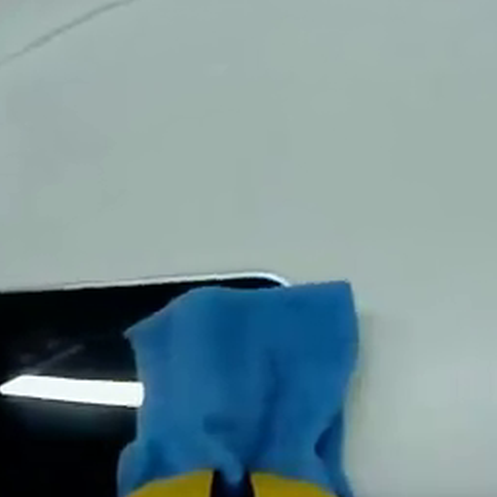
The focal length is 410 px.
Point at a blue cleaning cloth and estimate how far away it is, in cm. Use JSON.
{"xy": [242, 369], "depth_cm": 11.5}
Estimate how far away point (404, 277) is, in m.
0.143
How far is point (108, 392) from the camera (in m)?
0.164
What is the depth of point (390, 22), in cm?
20.5
